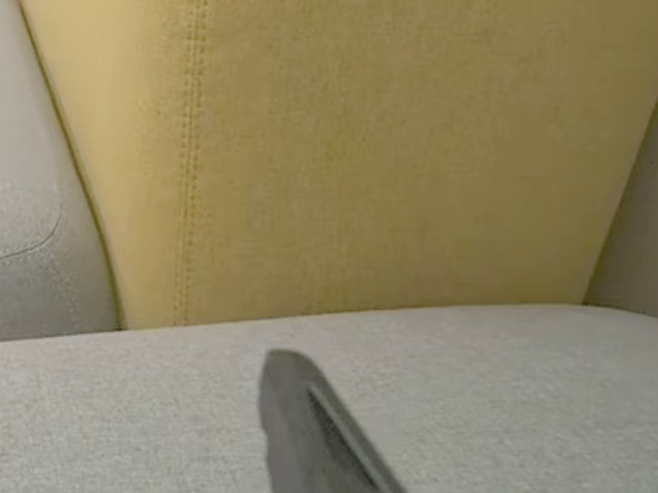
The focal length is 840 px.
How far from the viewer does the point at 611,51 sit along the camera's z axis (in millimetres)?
522

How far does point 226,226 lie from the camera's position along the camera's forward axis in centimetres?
49.7

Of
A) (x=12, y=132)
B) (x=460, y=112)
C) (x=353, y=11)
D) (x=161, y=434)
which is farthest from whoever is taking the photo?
(x=12, y=132)

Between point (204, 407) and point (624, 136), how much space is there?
13.02 inches

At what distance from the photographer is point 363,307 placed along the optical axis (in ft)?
1.798

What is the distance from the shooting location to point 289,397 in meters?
0.100

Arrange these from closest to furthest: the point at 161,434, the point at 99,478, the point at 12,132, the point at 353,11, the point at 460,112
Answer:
the point at 99,478 → the point at 161,434 → the point at 353,11 → the point at 460,112 → the point at 12,132

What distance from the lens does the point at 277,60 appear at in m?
0.453

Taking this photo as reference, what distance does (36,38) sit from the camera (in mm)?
999

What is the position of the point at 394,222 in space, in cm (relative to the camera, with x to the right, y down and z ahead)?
(3.5, -1.3, 52.5)

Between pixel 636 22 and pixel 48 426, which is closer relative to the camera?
pixel 48 426

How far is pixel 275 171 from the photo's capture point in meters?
0.485

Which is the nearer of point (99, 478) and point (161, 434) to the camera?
point (99, 478)

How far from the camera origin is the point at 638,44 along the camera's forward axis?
1.731 ft

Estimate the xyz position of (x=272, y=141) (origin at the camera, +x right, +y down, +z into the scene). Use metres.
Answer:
(-0.032, -0.058, 0.475)

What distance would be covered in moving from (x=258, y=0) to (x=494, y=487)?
0.257 metres

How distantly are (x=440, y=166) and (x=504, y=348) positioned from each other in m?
0.127

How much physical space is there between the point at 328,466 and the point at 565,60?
455mm

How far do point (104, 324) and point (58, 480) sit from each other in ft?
0.966

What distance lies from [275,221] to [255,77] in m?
0.087

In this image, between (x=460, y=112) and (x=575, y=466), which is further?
(x=460, y=112)

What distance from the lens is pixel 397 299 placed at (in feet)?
1.820

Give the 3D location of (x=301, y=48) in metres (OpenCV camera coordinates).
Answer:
(-0.016, -0.102, 0.454)
